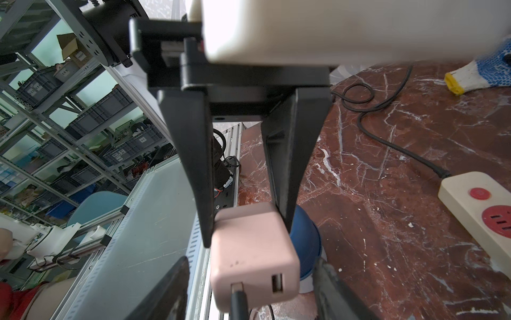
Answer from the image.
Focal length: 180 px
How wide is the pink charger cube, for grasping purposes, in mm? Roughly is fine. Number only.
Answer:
39
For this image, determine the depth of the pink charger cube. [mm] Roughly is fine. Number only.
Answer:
84
